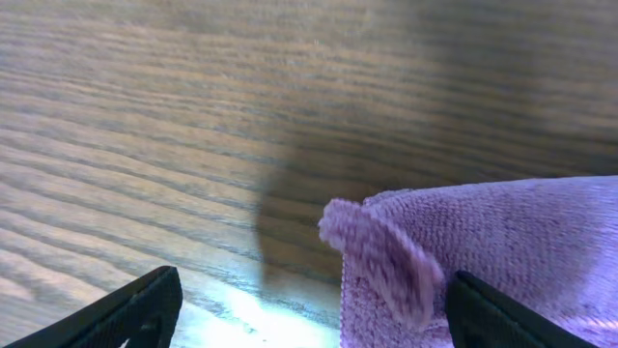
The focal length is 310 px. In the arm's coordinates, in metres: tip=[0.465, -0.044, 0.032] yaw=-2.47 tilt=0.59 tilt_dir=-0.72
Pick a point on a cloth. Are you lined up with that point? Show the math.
Cloth: at (524, 232)
Where the gripper would land: (319, 264)
Gap right in the picture ≈ 0.071 m
Gap up in the picture ≈ 0.016 m
Picture right, in the arm's axes = (cos(yaw), sin(yaw)) = (cos(-2.47), sin(-2.47)) = (-0.783, -0.622)
Picture up, in the arm's axes = (-sin(yaw), cos(yaw)) = (0.622, -0.783)
Move = gap right × picture right + gap up × picture up = 0.071 × (-0.783, -0.622) + 0.016 × (0.622, -0.783) = (-0.046, -0.057) m
New position = tip + move = (0.465, -0.044) + (-0.046, -0.057) = (0.419, -0.101) m
Distance to move = √((-0.046)² + (-0.057)²) = 0.073 m
Lined up (within 0.02 m)? 0.073 ≥ 0.02, so no
